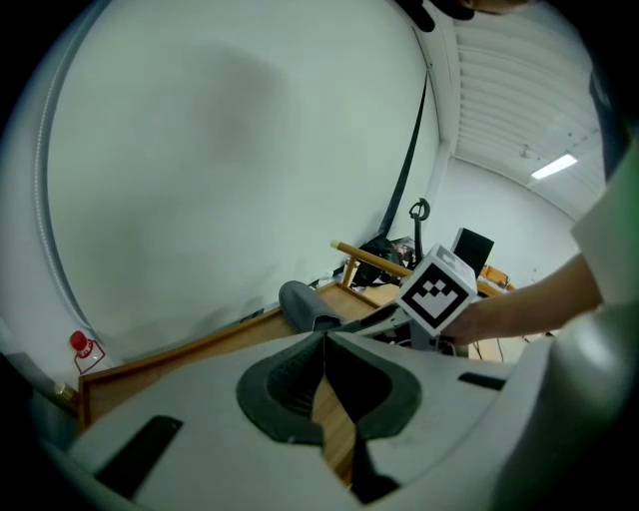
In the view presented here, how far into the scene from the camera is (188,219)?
0.816 feet

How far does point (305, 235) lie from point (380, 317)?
424mm

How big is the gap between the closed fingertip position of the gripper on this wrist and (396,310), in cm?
13.9

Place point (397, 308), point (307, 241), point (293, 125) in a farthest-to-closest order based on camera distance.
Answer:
point (307, 241) → point (293, 125) → point (397, 308)

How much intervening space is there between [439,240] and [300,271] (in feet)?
12.69

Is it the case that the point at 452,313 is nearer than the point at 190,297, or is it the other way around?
the point at 452,313

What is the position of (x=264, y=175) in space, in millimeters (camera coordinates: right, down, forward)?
(-146, -211, 350)

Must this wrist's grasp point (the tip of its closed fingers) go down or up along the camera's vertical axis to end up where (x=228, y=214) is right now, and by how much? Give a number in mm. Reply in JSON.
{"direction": "up", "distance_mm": 154}

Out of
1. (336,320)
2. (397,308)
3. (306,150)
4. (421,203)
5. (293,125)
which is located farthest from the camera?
(421,203)

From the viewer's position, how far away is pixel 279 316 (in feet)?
1.06

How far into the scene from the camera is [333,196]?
2.047 feet

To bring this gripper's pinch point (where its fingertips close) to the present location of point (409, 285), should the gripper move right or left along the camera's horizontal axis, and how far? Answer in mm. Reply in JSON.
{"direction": "right", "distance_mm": 89}

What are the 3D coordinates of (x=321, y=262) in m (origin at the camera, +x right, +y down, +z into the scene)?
(0.009, 0.036, 0.780)

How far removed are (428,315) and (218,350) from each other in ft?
1.05

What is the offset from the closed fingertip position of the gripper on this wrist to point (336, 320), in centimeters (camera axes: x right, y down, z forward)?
(2.7, 8.2, 18.8)

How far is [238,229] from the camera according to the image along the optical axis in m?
0.35

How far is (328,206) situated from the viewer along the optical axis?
2.066 ft

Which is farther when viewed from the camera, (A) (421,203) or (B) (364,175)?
(A) (421,203)

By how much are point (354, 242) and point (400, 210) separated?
839mm

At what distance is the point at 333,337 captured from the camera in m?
0.10

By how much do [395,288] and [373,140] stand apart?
3.186 feet

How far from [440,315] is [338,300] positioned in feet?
1.05

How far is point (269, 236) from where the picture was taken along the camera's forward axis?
1.466 ft

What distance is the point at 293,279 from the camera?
0.63m

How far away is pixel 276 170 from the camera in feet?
1.21

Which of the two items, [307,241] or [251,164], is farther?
[307,241]

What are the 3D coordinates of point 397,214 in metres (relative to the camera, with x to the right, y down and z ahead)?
(0.792, -0.432, 1.409)
